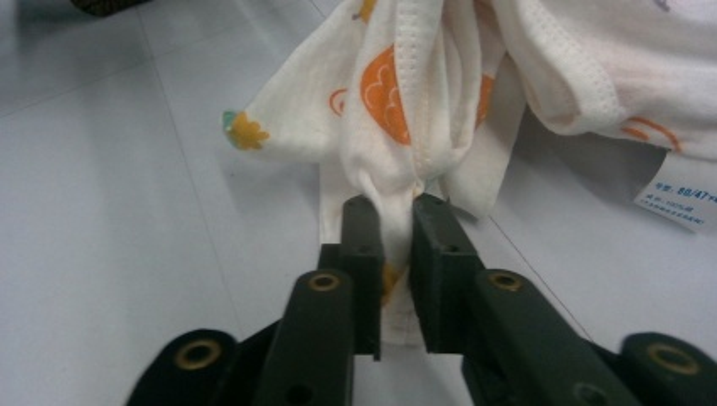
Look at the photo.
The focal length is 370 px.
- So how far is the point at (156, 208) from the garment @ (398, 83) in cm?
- Approx. 11.5cm
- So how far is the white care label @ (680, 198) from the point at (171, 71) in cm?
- Approx. 21.9cm
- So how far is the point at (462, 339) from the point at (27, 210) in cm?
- Approx. 17.9cm
